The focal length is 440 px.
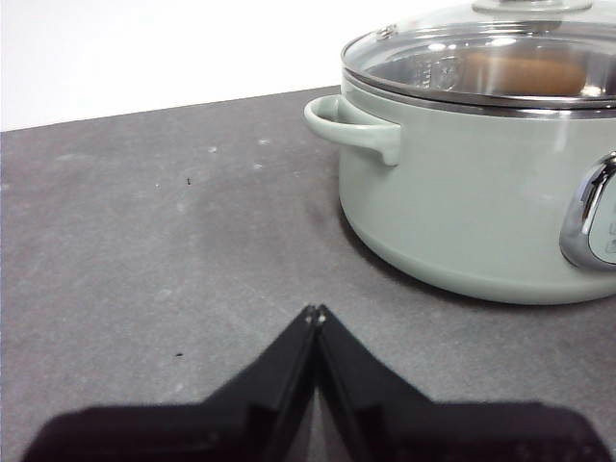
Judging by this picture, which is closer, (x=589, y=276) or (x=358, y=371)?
(x=358, y=371)

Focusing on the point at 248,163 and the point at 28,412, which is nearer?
the point at 28,412

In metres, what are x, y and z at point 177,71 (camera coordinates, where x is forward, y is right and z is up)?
(0.681, -0.213, 0.249)

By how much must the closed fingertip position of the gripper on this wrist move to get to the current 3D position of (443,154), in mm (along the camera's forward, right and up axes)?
(100, 68, 68)

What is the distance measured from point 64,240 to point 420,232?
0.318 metres

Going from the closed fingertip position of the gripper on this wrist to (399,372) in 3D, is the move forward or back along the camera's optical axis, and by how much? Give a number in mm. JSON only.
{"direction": "forward", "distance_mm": 120}

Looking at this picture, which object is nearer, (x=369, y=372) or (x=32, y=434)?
(x=369, y=372)

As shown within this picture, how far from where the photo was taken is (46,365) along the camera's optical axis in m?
0.277

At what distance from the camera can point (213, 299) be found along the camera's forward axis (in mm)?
316

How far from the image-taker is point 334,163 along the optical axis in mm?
489

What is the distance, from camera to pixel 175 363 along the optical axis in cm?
27.0

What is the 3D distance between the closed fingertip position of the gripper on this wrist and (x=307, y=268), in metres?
0.206

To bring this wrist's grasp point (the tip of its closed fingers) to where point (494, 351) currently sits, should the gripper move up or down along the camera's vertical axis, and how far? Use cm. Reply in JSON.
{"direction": "down", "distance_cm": 4.4}

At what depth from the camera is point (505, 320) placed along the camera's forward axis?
0.279 m

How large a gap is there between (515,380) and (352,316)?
102 mm

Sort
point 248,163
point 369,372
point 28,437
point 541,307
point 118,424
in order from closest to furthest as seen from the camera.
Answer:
1. point 118,424
2. point 369,372
3. point 28,437
4. point 541,307
5. point 248,163

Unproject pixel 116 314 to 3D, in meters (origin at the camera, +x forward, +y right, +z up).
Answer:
(0.311, -0.140, -0.059)

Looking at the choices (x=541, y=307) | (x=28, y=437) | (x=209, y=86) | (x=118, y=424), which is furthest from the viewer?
(x=209, y=86)

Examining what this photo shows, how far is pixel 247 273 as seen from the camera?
0.338 m

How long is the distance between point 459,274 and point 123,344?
8.58 inches

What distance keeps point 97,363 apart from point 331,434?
226mm

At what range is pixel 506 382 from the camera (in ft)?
0.793

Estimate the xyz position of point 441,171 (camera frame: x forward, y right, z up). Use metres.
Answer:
(0.237, 0.068, 0.032)

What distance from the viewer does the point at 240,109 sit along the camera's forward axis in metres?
0.669

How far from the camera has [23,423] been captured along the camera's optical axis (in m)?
0.243

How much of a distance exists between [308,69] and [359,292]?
0.526 meters

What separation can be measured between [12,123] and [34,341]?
0.507 metres
